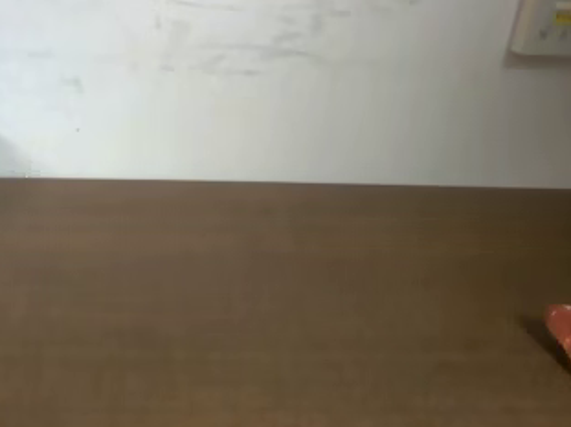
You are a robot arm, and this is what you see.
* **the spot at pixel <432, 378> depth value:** 15.0 inches
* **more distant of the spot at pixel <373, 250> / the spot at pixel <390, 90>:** The spot at pixel <390, 90>
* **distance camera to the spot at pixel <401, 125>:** 25.5 inches
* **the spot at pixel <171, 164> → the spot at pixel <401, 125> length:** 9.5 inches
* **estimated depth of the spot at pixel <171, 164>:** 24.5 inches
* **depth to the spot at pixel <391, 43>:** 24.0 inches
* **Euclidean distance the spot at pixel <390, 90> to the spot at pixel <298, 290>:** 10.5 inches
